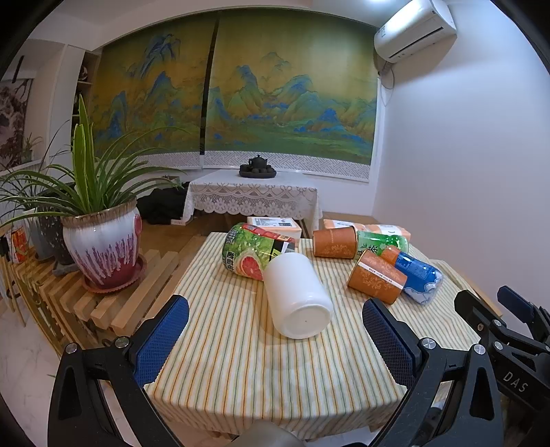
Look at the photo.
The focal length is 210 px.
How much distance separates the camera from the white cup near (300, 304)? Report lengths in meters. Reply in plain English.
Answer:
Measured from the camera, the white cup near (300, 304) is 0.209 meters away.
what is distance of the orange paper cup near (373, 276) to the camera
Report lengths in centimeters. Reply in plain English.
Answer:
Seen from the camera, the orange paper cup near (373, 276) lies at a depth of 29.5 centimeters.
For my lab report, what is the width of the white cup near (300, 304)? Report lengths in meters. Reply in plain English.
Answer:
From the image, the width of the white cup near (300, 304) is estimated at 0.066 meters.
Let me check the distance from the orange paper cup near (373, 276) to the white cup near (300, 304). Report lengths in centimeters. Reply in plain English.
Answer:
In the real scene, the orange paper cup near (373, 276) and the white cup near (300, 304) are separated by 15.0 centimeters, point to point.
